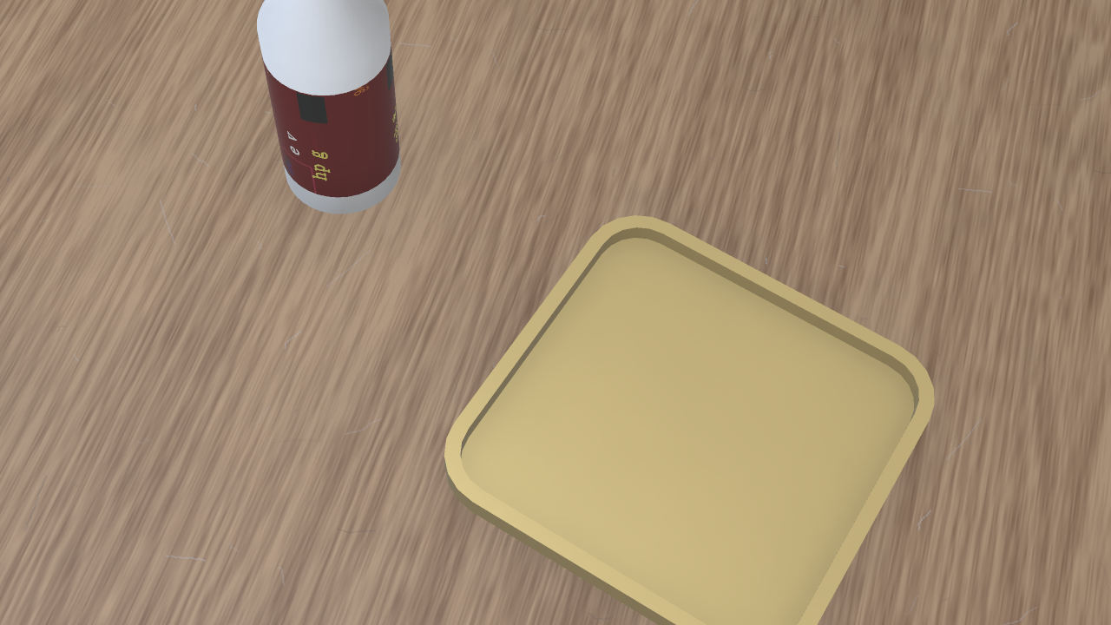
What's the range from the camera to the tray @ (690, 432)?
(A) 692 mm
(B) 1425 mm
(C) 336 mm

(A)

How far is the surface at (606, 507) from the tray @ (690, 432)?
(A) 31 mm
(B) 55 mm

(B)

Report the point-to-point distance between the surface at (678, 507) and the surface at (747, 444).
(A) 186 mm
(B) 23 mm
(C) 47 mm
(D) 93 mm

(C)

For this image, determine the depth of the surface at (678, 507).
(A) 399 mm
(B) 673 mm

(B)

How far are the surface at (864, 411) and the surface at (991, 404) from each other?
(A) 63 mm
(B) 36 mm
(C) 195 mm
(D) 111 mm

(A)

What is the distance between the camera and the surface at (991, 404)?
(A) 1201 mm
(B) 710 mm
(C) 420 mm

(B)

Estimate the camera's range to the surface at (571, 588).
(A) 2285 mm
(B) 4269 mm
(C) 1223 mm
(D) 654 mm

(D)

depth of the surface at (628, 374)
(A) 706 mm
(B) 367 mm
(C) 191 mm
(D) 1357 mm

(A)

